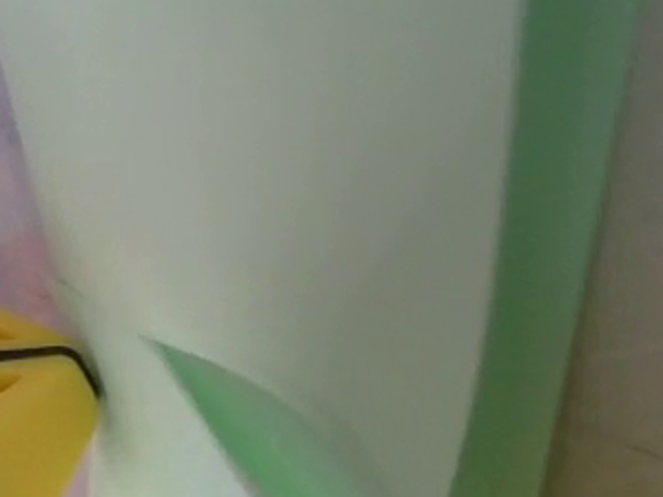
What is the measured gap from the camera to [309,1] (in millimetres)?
83

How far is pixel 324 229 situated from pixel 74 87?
51 mm

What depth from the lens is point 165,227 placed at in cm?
11.6

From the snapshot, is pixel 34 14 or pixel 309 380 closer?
pixel 309 380

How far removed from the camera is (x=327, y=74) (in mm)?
85

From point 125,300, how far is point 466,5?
7.8cm

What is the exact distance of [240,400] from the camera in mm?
114

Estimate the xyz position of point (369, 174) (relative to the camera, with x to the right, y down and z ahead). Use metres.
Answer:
(0.003, -0.007, 0.085)

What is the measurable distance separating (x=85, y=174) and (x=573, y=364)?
0.079 meters

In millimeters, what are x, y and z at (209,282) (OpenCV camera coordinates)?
(-16, 4, 112)

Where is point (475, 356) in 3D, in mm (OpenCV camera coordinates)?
(13, 10, 83)

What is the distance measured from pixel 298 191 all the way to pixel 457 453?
0.102 ft

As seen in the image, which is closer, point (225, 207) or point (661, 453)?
point (661, 453)

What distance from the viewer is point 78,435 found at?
142 mm

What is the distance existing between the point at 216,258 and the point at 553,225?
48 mm

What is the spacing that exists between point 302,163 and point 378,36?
17 mm

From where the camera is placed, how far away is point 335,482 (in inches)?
4.08

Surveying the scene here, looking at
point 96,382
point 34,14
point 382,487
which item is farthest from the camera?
point 96,382

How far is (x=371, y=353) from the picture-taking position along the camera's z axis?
94 mm

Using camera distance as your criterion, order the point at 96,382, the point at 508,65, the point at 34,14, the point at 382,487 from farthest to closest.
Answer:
1. the point at 96,382
2. the point at 34,14
3. the point at 382,487
4. the point at 508,65

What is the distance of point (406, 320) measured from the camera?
88 millimetres

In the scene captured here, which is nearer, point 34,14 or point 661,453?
point 661,453

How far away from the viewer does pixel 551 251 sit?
0.246ft
